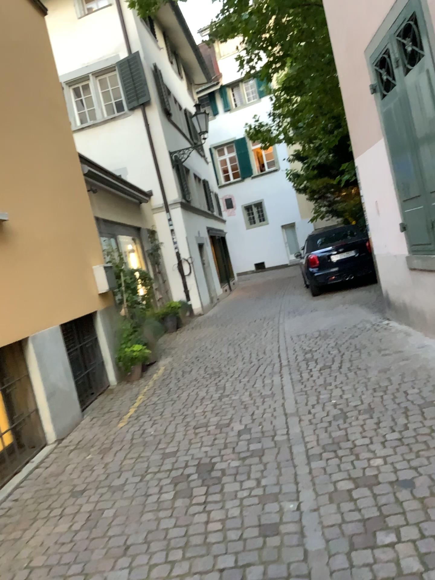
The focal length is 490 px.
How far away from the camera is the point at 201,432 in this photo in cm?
386

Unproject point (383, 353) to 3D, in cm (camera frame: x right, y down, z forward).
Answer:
(166, 70, 485)

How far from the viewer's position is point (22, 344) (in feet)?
13.8

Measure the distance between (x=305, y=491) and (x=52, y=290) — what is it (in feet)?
10.8

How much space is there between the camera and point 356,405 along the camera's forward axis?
366cm

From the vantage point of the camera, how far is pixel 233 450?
3373mm

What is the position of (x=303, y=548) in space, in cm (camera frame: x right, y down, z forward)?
(39, 117, 215)

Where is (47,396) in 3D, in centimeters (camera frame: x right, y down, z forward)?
(-153, 102, 439)

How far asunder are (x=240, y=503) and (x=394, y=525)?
0.83 metres

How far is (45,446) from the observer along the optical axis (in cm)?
432

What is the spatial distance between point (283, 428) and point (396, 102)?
3.09 m

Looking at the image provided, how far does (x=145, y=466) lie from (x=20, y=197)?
2818 mm

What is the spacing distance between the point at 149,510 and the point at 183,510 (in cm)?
22

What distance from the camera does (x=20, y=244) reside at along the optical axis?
4.37 metres

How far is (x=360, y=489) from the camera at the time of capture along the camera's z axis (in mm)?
2518

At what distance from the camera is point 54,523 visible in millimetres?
2848

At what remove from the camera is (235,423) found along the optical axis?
12.8ft
